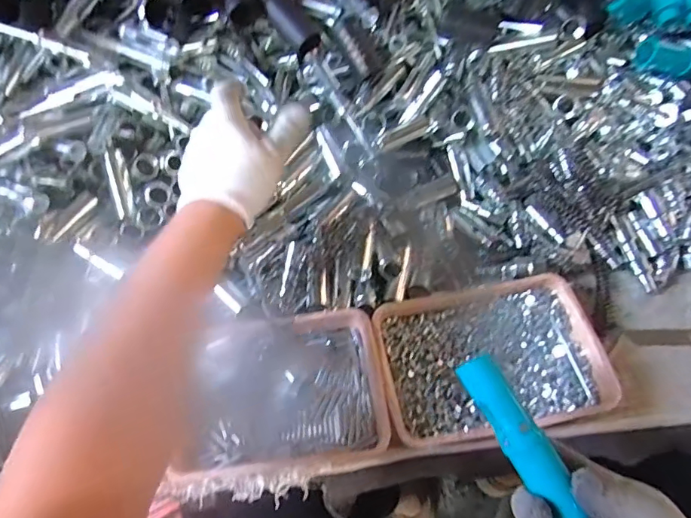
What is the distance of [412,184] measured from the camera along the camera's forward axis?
544 mm

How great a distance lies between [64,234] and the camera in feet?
1.548

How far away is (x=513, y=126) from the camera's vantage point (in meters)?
0.528

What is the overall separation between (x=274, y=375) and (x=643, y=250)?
0.416m

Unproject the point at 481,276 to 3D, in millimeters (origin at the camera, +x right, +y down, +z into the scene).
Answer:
(147, 19, 514)

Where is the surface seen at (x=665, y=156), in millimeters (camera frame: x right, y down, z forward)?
(343, -110, 516)

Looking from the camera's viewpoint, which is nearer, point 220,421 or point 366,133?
point 220,421

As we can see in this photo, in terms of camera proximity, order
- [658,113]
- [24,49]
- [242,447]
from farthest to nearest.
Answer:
[658,113], [24,49], [242,447]

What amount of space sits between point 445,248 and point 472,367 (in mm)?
204

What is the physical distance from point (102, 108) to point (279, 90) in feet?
0.636

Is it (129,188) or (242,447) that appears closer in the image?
(242,447)

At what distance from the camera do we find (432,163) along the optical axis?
55.7cm

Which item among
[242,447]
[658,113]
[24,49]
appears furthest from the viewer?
[658,113]

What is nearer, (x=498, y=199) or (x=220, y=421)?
(x=220, y=421)

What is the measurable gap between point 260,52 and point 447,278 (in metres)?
0.337

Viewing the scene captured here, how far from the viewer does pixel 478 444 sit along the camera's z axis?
1.313 ft

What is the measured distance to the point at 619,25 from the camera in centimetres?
58.0

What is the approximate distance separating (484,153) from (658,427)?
1.038 feet

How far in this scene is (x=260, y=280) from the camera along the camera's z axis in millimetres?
496

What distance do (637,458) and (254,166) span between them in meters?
0.440

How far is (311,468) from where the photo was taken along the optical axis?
1.394 ft

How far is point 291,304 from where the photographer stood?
48.9cm

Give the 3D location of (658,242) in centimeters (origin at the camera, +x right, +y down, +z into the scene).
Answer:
(33.5, -1.7, 51.5)
